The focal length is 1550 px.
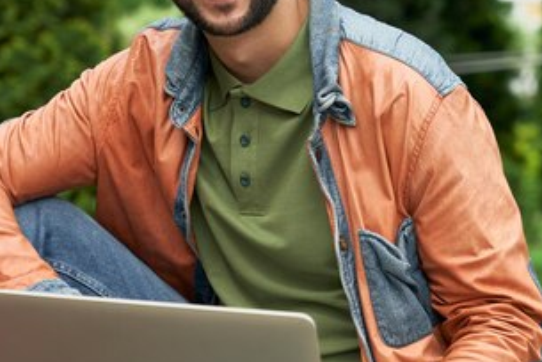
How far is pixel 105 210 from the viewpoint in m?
2.80

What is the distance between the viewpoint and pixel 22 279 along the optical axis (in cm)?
248

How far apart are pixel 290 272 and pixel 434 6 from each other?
11.6m

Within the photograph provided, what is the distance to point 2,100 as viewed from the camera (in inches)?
342

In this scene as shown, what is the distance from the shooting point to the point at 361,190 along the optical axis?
2448 millimetres

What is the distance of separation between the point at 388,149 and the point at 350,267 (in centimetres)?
20

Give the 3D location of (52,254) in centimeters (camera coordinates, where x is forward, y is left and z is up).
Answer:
(264, 37, -12)

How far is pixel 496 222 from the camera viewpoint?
239 cm

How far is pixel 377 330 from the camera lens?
2.45 m

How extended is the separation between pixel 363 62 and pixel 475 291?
41 cm

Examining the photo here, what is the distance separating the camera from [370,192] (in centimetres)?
245

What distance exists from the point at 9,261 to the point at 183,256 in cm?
34

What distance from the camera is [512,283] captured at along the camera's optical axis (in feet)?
7.82

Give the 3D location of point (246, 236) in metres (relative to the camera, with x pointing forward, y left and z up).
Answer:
(2.59, 0.04, -0.09)

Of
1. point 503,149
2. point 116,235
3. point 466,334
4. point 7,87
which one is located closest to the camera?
point 466,334

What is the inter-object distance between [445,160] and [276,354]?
50cm

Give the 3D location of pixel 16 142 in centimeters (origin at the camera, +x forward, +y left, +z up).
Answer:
(270, 44, 7)

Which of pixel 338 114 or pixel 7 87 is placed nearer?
pixel 338 114

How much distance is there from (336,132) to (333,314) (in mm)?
317

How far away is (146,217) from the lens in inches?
107

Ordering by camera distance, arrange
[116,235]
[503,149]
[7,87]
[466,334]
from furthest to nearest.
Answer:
1. [503,149]
2. [7,87]
3. [116,235]
4. [466,334]

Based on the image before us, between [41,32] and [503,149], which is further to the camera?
[503,149]

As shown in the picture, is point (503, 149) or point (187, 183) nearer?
point (187, 183)
